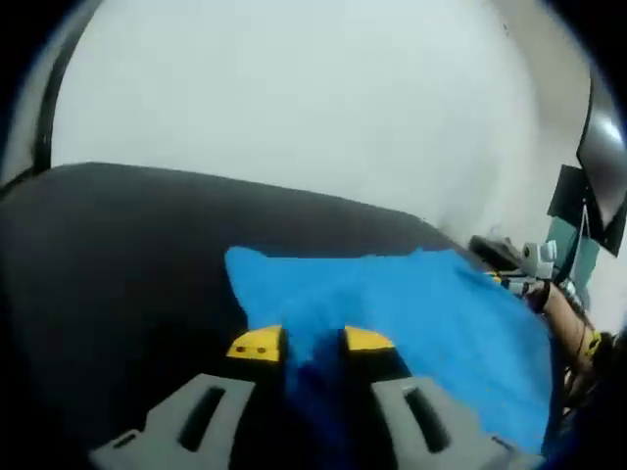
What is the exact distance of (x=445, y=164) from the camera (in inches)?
25.75

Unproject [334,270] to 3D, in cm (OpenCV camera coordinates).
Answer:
(1.7, 3.5, 20.2)

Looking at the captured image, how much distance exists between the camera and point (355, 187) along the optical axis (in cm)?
56.8

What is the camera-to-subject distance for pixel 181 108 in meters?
0.297

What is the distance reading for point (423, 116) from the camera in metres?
0.513

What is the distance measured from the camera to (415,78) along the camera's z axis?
0.434 meters

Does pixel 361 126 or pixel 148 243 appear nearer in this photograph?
pixel 148 243

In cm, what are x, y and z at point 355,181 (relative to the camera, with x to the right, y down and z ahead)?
(10.4, -14.9, 55.7)

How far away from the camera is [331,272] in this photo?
19.7 centimetres

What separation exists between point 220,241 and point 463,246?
1.335 metres

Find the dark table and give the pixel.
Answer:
[118,255]

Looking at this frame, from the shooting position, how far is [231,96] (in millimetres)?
330

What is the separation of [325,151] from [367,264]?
0.344m

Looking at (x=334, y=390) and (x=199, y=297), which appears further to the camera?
(x=199, y=297)

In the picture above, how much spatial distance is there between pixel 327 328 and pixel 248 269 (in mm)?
80

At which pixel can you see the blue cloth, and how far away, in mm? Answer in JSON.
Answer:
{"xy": [411, 304], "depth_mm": 177}

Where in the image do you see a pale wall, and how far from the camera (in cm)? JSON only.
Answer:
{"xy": [294, 88], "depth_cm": 36.9}

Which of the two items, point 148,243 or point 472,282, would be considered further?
point 472,282

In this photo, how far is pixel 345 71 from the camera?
0.378 meters

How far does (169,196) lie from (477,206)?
130.4cm
